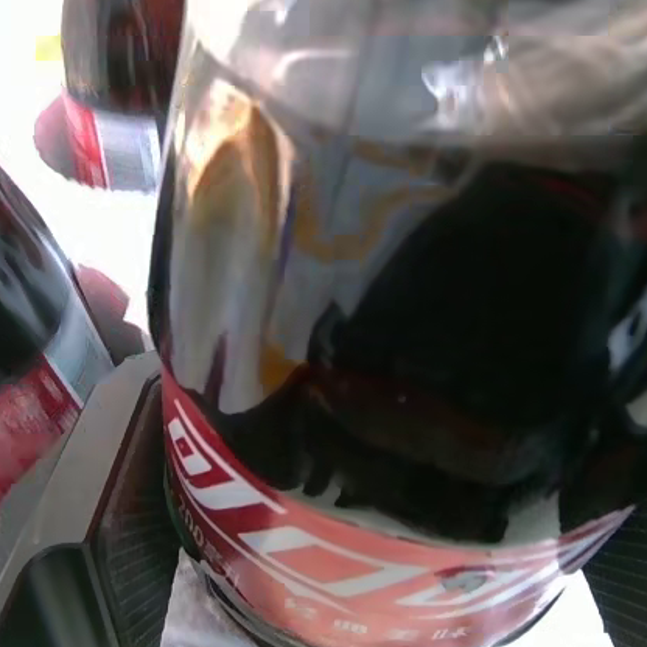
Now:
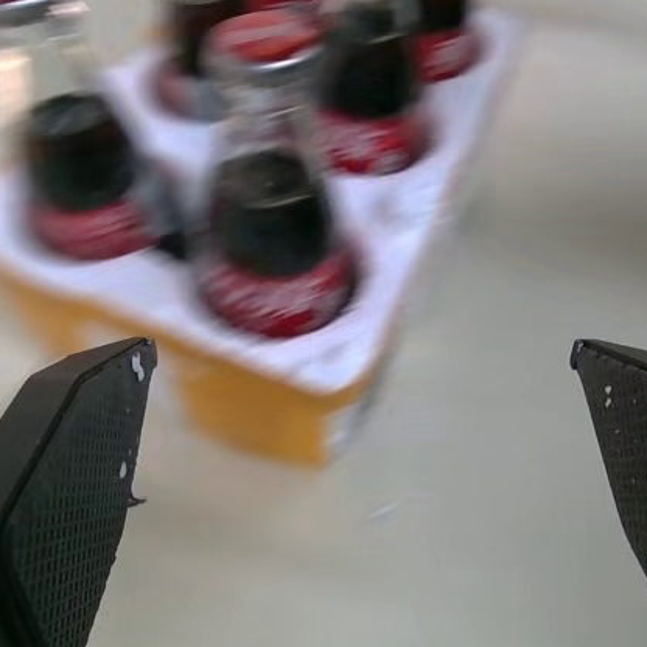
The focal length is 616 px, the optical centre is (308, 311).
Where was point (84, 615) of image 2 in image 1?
on the gripper
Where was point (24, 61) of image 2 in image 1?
out of view
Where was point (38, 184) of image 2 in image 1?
out of view
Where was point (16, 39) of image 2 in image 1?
out of view
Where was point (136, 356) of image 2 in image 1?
on the gripper
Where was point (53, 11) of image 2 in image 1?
out of view
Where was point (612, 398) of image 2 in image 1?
on the gripper
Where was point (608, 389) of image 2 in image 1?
on the gripper
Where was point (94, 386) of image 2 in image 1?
on the gripper
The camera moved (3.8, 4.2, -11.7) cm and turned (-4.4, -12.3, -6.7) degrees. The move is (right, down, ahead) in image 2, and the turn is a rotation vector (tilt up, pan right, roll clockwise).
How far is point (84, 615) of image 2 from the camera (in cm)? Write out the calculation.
In image 1: it moves with the camera, so can't triangulate
Estimated depth ≈ 7.1 cm
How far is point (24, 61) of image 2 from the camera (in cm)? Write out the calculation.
In image 1: out of view, so can't triangulate
Estimated depth ≈ 19.0 cm
